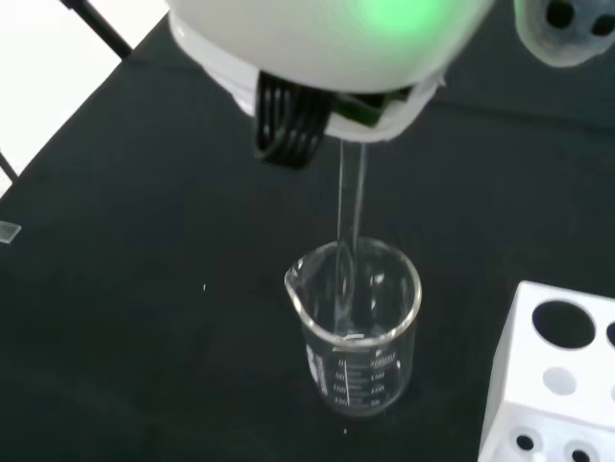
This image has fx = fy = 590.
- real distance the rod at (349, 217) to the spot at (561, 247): 15.9 cm
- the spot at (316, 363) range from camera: 33.7 cm
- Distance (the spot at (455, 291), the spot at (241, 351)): 15.7 cm
